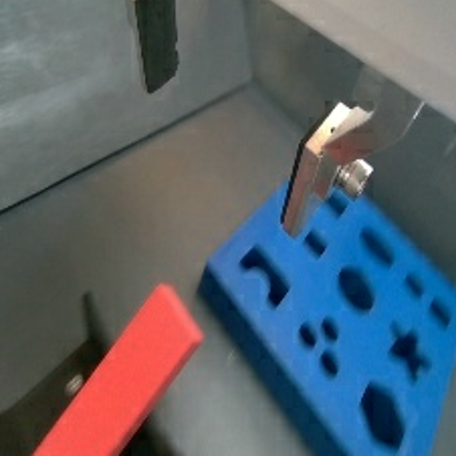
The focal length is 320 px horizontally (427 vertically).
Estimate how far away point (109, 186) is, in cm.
40.1
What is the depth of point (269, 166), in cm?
48.9
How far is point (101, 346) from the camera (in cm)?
25.6
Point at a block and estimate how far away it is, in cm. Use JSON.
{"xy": [350, 325], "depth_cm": 32.1}
